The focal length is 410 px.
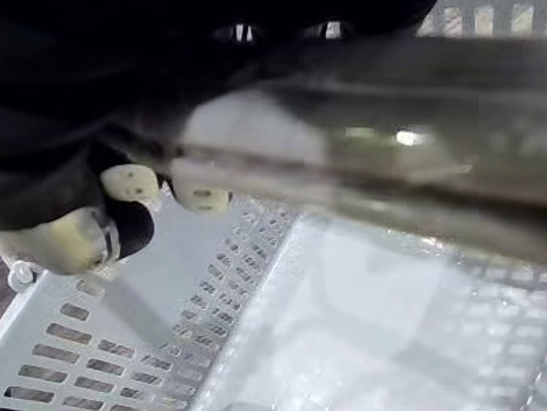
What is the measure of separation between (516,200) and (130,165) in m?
0.062

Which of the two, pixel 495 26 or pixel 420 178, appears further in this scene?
pixel 495 26

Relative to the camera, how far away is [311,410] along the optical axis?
0.304 meters

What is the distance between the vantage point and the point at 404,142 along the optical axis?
56mm

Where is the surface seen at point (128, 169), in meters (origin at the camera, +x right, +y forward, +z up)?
(-0.029, 0.079, 0.007)

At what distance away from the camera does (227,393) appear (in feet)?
1.079

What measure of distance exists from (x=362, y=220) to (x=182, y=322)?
0.261 metres

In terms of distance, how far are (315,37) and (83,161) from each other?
1.74 inches

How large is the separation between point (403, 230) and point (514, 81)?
22 millimetres

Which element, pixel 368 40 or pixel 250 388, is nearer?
pixel 368 40

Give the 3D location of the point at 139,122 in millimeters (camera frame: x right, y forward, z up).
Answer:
(-23, 69, 14)

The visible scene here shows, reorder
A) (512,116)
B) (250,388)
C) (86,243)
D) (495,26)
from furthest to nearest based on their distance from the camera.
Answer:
(250,388) > (495,26) > (86,243) > (512,116)

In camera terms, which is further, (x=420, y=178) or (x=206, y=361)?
(x=206, y=361)

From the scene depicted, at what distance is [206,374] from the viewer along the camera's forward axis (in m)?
0.334

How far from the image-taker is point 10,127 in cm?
5.6

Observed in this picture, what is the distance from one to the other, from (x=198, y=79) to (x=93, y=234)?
1.62 inches

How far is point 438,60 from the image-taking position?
0.186 ft

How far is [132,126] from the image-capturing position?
70mm

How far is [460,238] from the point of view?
57mm

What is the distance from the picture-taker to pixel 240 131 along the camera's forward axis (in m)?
0.063

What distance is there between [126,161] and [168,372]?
0.854ft

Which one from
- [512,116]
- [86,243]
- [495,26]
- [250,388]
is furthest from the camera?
[250,388]

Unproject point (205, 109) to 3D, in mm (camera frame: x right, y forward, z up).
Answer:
(-11, 64, 15)
